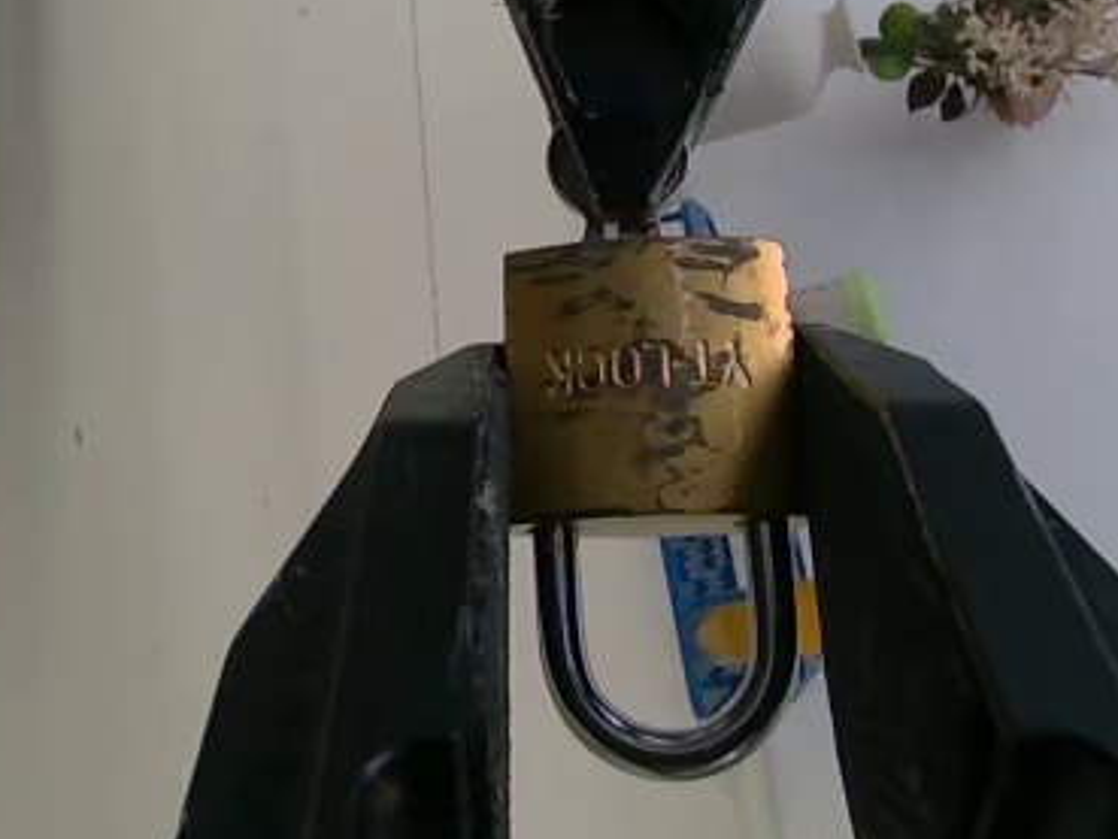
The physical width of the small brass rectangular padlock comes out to 2.2 cm.
